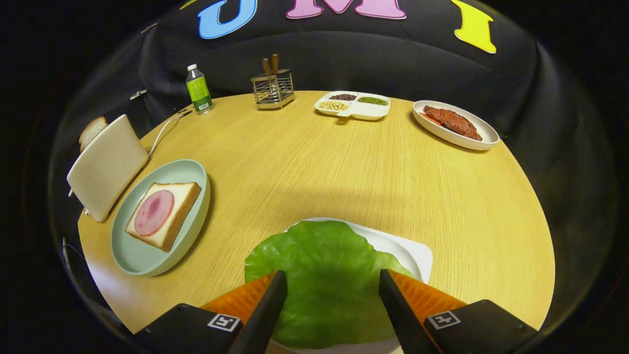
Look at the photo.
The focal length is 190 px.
Guess how far the broad green lettuce leaf at pixel [324, 273] is from the lens. 12 cm
Of the pale green plate at pixel [188, 175] and the green bottle at pixel [198, 89], which has the smaller depth? The pale green plate
From where this photo was taken, how far away is the white tray at pixel [410, 252]? 14 cm
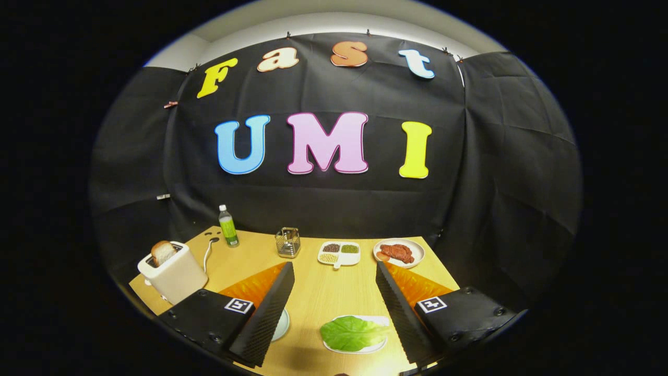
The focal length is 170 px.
Guess how far the light wooden desk at pixel [319, 297] is from the lens. 40 cm
Of point [435, 308] and point [287, 88], which has the smaller depth? Point [435, 308]
From where this photo was taken, how far away is point [384, 133]? 72 cm
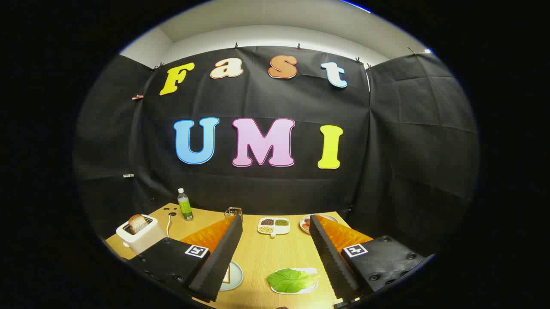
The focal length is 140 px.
Guess how far point [167, 150] is from the lens. 76 cm
Of the counter at pixel [275, 253] and the green label at pixel [184, 204], which has the smaller depth? The counter
From where this photo was taken, how far away is the divided white dish at pixel [273, 226]? 64 cm
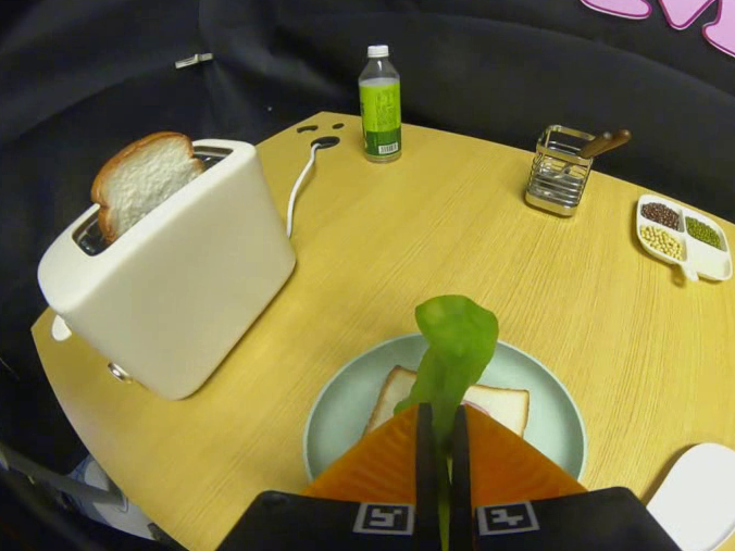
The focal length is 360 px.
Guess how far the pale round plate at pixel [334, 407] is from the lens. 25 cm
Of point [358, 69] and the green label at pixel [380, 102], which has the smaller depth? The green label at pixel [380, 102]
From where this photo was taken, how far away is the white divided dish at pixel [683, 238]? 34 cm
